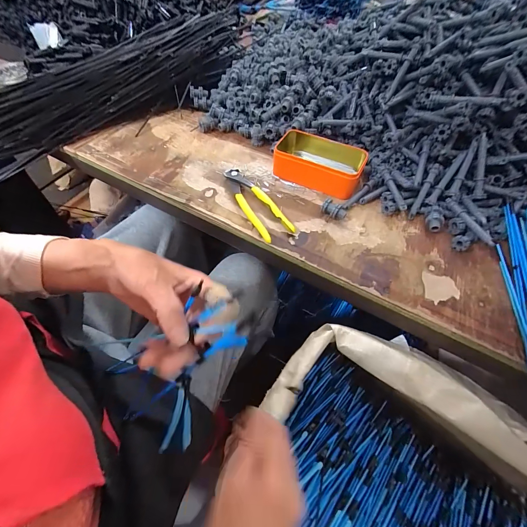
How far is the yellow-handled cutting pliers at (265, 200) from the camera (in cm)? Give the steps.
Opposite edges: (237, 169), (292, 235)
Real span across the view ~ 13.9 cm
Span in pixels = sqrt((292 - 237)**2 + (235 - 169)**2) = 86 px
Focal length ~ 270 px
Depth = focal length * real span / span in pixels = 270 * 13.9 / 86 = 43.6 cm
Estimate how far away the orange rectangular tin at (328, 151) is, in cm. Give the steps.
Opposite edges: (274, 146), (361, 177)
Real span across the view ~ 15.7 cm
Span in pixels = sqrt((361 - 274)**2 + (177 - 146)**2) = 92 px
Depth = focal length * real span / span in pixels = 270 * 15.7 / 92 = 46.1 cm
